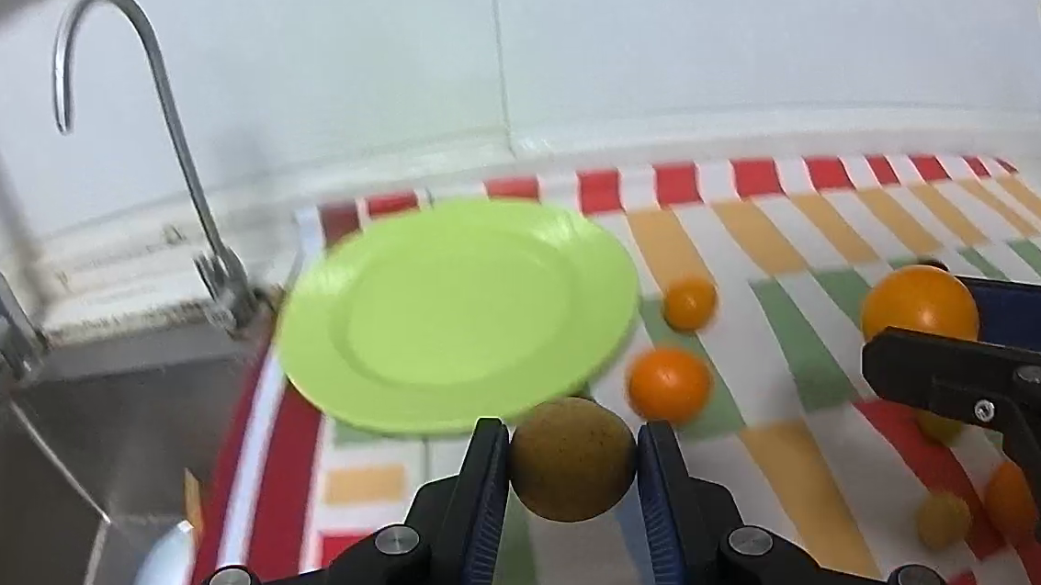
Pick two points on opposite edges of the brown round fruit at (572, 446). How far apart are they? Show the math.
Physical size: about 2.7 cm
Endpoints: (572, 397), (572, 523)
Size in pixels = 523 - 397 = 126 px
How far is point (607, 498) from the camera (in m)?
0.11
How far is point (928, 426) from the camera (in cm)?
23.4
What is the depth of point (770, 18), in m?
0.41
